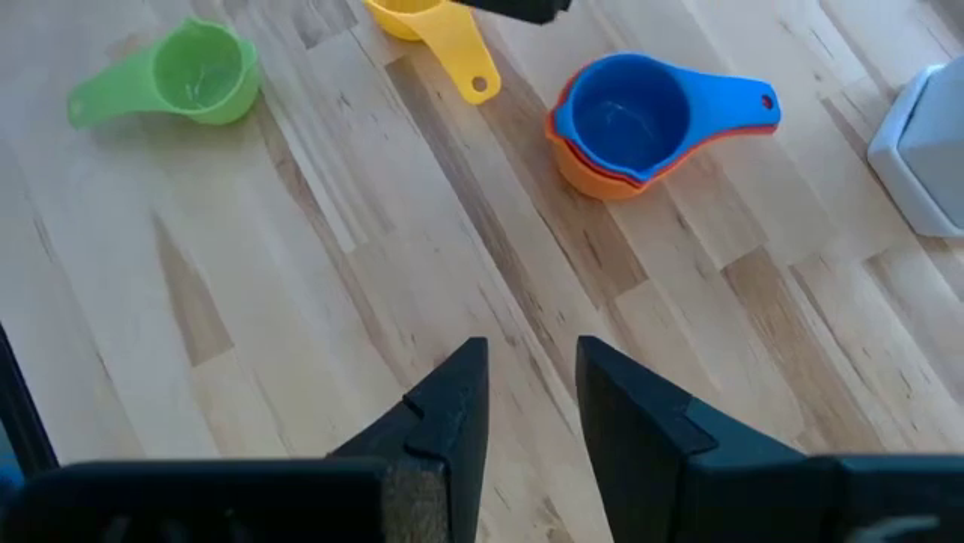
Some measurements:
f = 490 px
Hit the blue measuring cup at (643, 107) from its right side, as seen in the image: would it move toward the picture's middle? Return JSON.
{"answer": "yes"}
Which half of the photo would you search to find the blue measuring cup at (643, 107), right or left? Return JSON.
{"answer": "right"}
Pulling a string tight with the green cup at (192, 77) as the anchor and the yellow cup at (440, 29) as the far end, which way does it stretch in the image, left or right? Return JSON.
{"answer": "right"}
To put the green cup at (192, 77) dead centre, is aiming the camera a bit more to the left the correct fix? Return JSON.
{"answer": "yes"}
